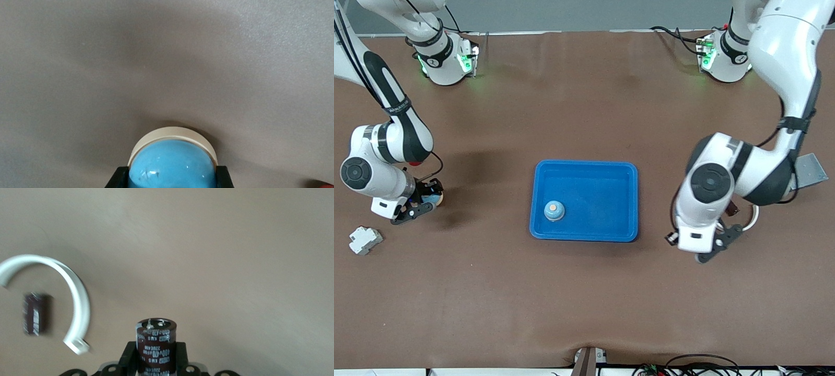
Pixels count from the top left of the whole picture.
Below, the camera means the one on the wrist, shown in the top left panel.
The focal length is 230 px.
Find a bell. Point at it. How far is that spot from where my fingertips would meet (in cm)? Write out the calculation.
Where the fingertips would meet: pixel (171, 176), depth ≈ 16.4 cm
Bell: pixel (172, 178), depth ≈ 12.7 cm
Ahead = object depth - fingertip depth = 12.7 - 16.4 = -3.7 cm
Right of the fingertips ≈ 0.3 cm
Down from the fingertips ≈ -1.2 cm
Straight-line distance = √(ahead² + right² + down²) = √((-3.7)² + 0.3² + (-1.2)²) = 3.9 cm
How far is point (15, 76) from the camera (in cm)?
16.0
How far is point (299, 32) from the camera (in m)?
0.142
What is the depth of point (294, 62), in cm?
14.7
